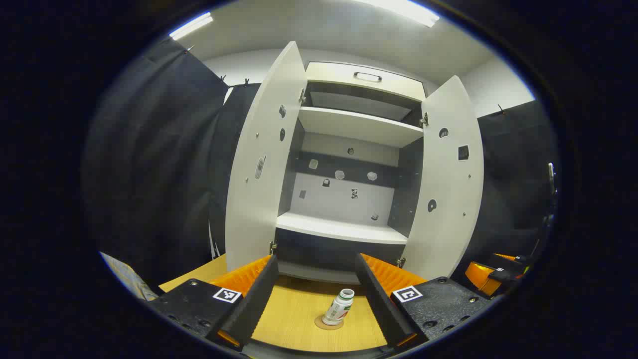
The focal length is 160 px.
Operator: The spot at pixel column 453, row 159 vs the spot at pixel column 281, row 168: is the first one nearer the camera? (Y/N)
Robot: Y
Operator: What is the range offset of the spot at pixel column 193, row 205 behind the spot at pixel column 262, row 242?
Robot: around 15.4 in
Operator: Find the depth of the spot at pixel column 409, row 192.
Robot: around 21.6 in
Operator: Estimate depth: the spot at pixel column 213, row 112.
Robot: around 33.3 in
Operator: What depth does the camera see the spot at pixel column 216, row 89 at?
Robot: around 32.3 in
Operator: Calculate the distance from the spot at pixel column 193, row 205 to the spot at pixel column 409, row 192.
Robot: around 45.9 in
